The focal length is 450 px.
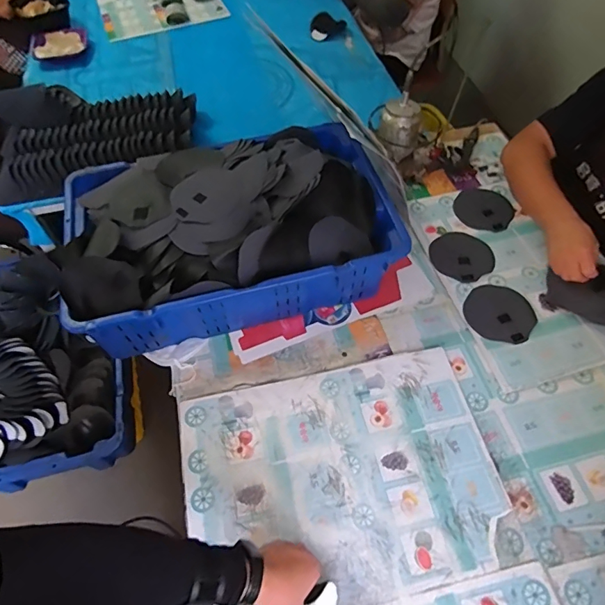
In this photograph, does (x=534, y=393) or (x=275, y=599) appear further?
(x=534, y=393)

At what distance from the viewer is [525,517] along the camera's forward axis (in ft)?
2.457

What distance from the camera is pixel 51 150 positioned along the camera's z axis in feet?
3.853

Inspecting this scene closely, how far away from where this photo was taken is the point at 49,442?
1.098 m

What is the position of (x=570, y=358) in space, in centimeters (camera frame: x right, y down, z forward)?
(54.0, 11.3, 89.9)

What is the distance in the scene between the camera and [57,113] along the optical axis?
48.62 inches

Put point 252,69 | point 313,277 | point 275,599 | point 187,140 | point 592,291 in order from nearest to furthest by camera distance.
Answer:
point 275,599 < point 313,277 < point 592,291 < point 187,140 < point 252,69

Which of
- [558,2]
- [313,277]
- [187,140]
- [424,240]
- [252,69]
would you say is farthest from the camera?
[558,2]

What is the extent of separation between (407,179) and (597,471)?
78.5 cm

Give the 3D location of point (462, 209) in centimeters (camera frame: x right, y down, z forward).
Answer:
(40.9, -23.8, 114.4)

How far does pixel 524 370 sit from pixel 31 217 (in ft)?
4.324

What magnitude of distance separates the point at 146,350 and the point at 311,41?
53.22 inches

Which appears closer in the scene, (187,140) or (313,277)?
(313,277)

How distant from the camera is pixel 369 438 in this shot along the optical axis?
0.824 m

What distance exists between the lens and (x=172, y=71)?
60.42 inches

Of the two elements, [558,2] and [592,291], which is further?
[558,2]

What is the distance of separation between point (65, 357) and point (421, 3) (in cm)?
182.1

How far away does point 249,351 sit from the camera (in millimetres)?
936

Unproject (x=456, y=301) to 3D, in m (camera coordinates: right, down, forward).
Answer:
(0.341, -0.002, 0.989)

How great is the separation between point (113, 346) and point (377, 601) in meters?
0.661

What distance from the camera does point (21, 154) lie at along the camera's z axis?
117.3cm

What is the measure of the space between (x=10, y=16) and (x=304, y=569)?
2515 millimetres

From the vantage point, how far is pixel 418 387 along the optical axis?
86.8 cm
